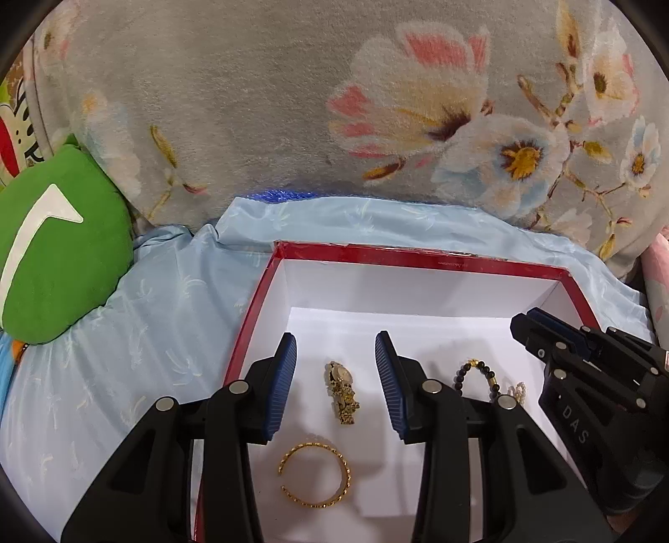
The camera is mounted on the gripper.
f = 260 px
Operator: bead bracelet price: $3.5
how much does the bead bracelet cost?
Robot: $3.5
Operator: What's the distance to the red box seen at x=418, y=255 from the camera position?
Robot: 0.218 metres
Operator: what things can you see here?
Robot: jewellery, a box, grippers, a cushion and floral fabric
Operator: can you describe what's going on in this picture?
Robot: black gripper fingers are held over an open white box with a red rim that has a few pieces of jewellery in it, set on light blue fabric with a floral blanket behind.
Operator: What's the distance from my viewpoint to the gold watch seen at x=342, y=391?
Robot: 0.204 metres
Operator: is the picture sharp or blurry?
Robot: mostly sharp
